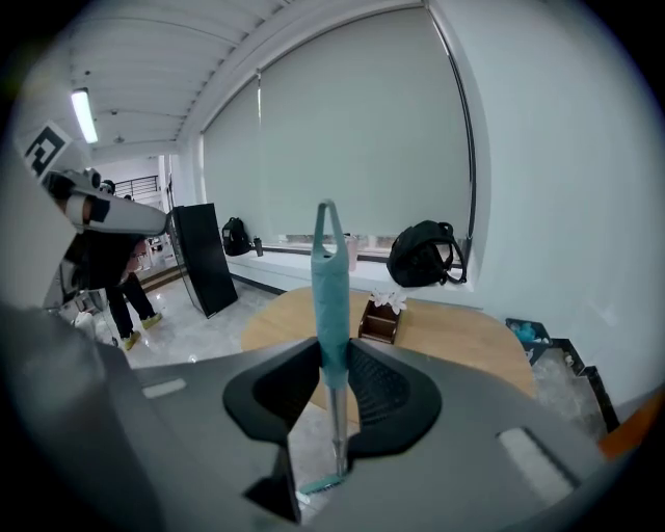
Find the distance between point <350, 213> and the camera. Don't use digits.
forty-five inches
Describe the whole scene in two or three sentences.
A black gripper holds a teal-handled tool upright in front of a light wooden table with a small brown box on it. Behind the table is a wide window with its shades down and bags on the ledge. On the left, a person in dark trousers and yellow shoes stands near a tall black cabinet-like object.
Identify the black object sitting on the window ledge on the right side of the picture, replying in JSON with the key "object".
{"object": "backpack"}
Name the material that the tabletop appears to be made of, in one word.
Wood
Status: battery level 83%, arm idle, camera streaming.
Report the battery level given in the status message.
83%
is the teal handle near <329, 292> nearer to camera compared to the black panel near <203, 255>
yes
